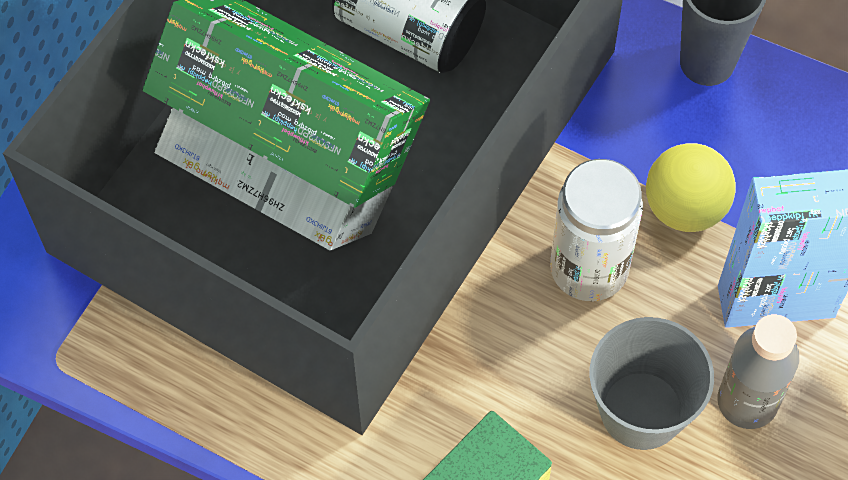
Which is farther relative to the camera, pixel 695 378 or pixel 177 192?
pixel 177 192

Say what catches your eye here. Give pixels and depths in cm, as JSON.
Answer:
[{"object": "cup", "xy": [650, 381], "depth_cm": 147.8}]

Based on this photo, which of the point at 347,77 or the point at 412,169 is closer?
the point at 347,77

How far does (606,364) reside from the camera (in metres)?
1.44

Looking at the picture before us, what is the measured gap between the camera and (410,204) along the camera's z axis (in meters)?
1.55

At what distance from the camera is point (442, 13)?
1.54 metres

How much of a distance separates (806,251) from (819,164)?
20.2 cm

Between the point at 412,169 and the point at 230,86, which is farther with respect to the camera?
the point at 412,169

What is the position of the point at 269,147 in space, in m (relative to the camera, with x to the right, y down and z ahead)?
(-0.114, -0.068, 1.406)

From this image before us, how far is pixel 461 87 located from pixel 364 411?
312 mm

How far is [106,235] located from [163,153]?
11.0cm

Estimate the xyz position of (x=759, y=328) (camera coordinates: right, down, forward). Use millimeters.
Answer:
(239, 63, 1356)

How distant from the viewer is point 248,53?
1.39 meters

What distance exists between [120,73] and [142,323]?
198 mm

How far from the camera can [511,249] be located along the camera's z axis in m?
1.53

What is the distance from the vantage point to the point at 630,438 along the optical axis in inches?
55.97

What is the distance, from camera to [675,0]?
2081 mm

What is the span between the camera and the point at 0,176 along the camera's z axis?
71.50 inches
